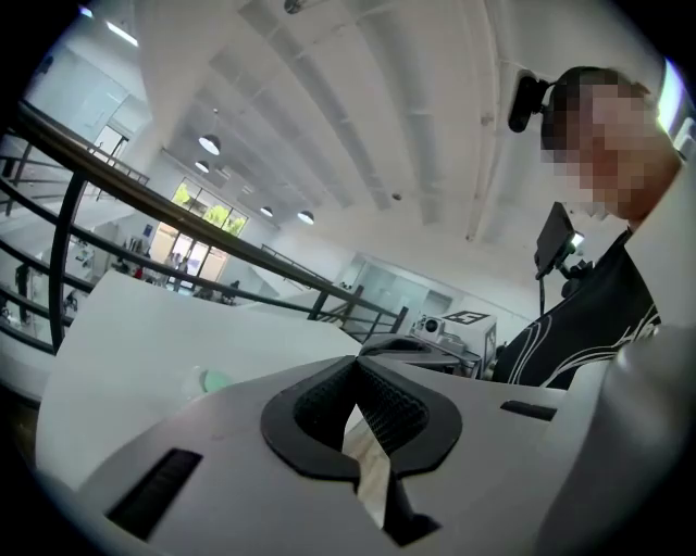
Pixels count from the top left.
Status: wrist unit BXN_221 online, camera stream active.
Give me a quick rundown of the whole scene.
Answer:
The view is tilted, looking past a gripper over a white tabletop beside a dark railing, inside a bright, high-ceilinged white building. A person in a black top with a pixelated face and a head-mounted device is on the right, near a white device with a black marker on top. Pendant lamps hang from the ceiling and there are windows and doors in the background.
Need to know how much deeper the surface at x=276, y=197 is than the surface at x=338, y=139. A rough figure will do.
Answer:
3.4 m
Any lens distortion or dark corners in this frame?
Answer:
Yes, it has strong fisheye distortion and the corners are dark.
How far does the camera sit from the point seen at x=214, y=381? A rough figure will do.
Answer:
0.3 m
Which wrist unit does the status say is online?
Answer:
BXN_221
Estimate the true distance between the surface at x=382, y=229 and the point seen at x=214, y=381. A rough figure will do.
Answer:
5.3 m
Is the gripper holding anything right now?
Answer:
No, nothing visible in its grip
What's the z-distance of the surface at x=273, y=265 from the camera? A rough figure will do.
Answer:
0.8 m
